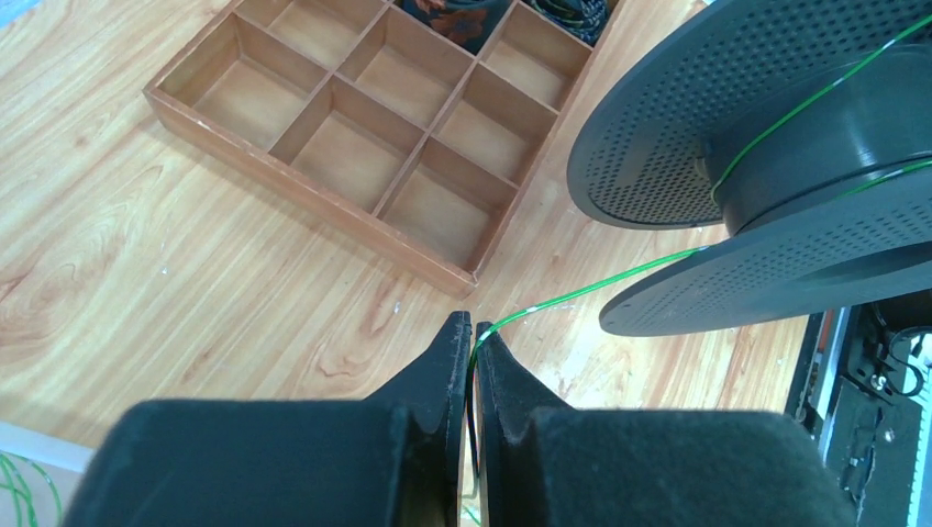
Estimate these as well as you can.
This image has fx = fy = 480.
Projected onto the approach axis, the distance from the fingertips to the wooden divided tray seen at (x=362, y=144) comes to 24.7cm.
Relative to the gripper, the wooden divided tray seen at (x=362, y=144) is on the left.
